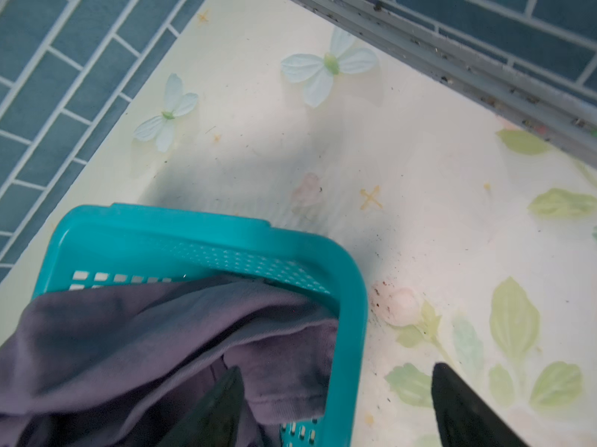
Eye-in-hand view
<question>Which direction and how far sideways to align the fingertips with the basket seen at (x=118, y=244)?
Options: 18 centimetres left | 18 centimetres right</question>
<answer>18 centimetres left</answer>
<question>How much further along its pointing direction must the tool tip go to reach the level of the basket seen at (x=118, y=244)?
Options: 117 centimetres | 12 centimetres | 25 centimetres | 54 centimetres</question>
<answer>12 centimetres</answer>
